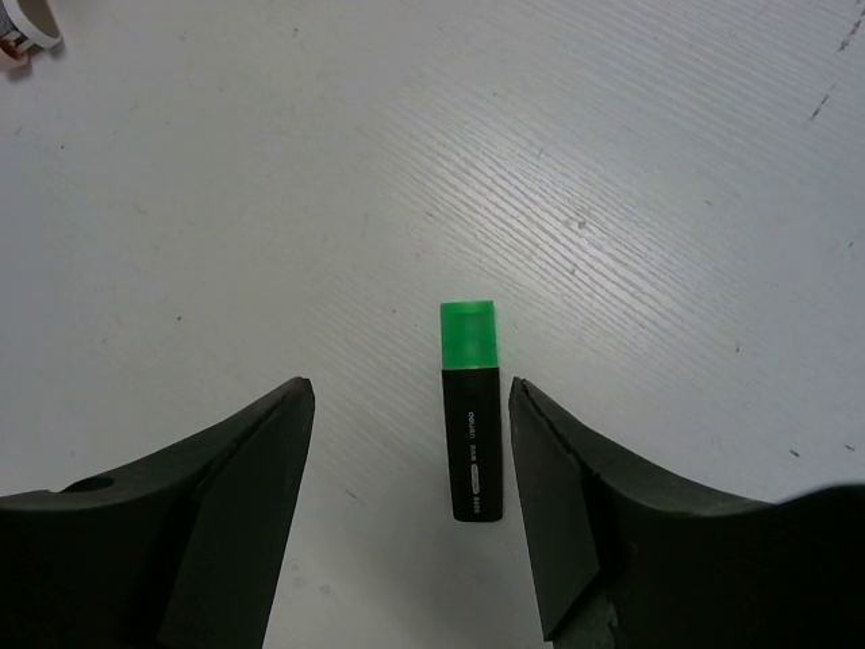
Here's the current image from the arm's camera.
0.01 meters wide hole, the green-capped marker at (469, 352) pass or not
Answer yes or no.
no
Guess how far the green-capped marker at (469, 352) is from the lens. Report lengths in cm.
24.9 centimeters
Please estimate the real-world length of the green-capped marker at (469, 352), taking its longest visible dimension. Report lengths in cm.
10.3 centimeters
